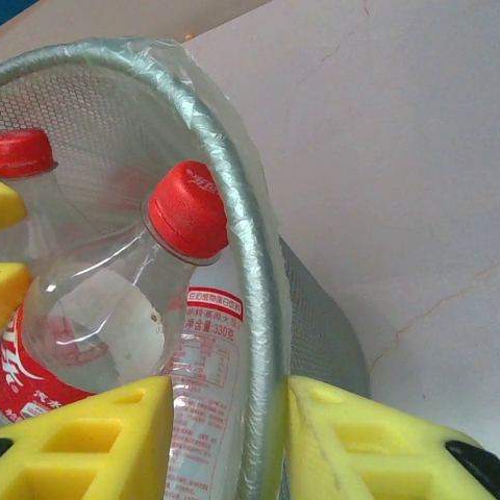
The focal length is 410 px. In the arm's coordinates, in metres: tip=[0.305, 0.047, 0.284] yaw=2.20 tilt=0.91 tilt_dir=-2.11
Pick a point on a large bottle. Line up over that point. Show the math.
Large bottle: at (97, 323)
Going straight down, the gripper lands at: (381, 397)
Gap right in the image ≈ -0.059 m
Gap up in the image ≈ 0.023 m
Image right, in the arm's axes = (cos(yaw), sin(yaw)) = (cos(2.20), sin(2.20)) = (-0.589, 0.808)
Image up, in the arm's axes = (-sin(yaw), cos(yaw)) = (-0.808, -0.589)
Move = gap right × image right + gap up × image up = -0.059 × (-0.589, 0.808) + 0.023 × (-0.808, -0.589) = (0.016, -0.061) m
New position = tip + move = (0.305, 0.047) + (0.016, -0.061) = (0.321, -0.014) m
Length of the move = √(0.016² + (-0.061)²) = 0.063 m
Already lined up (within 0.02 m)? 0.063 ≥ 0.02, so no
